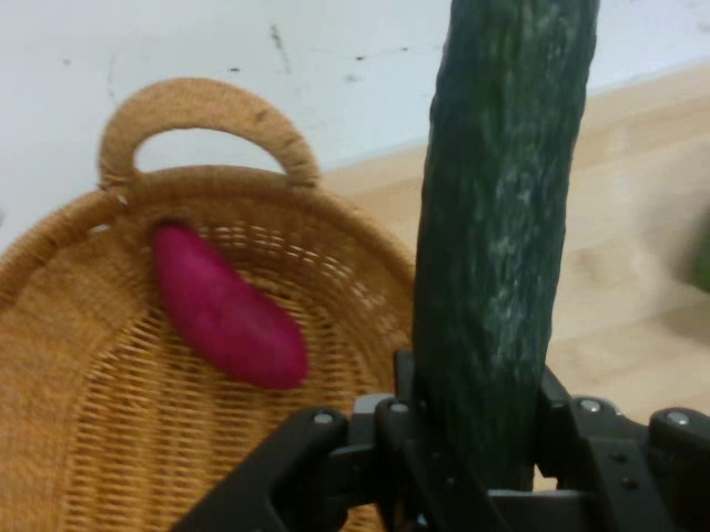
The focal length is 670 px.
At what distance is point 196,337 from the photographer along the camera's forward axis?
345mm

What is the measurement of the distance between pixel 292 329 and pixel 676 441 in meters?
0.241

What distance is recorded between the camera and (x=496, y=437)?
146 millimetres

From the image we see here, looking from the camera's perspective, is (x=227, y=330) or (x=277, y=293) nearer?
(x=227, y=330)

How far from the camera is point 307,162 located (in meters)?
0.321

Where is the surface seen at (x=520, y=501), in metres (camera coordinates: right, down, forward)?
(0.027, 0.039, 0.111)

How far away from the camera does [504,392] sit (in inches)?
5.69

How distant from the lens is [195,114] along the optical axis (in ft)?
0.976

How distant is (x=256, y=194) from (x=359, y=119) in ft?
0.359

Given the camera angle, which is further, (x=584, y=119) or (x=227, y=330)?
(x=584, y=119)

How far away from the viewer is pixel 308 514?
0.416ft

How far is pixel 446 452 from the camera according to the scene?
0.113 m

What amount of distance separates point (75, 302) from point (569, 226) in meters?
0.286

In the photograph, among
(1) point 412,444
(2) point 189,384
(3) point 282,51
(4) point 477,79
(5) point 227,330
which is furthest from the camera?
(3) point 282,51

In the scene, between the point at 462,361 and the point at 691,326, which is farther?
the point at 691,326

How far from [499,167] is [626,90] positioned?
0.328 meters

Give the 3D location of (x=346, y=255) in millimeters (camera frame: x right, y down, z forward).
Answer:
(-5, -5, 357)

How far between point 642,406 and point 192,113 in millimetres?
282

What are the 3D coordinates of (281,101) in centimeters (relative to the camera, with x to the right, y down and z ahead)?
(-4.8, -10.5, 42.9)

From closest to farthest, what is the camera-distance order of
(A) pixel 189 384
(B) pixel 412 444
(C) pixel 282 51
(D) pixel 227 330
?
1. (B) pixel 412 444
2. (D) pixel 227 330
3. (A) pixel 189 384
4. (C) pixel 282 51

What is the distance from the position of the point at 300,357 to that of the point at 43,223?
14.4 centimetres

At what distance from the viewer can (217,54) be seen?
439 millimetres

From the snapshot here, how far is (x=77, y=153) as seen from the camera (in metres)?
0.425
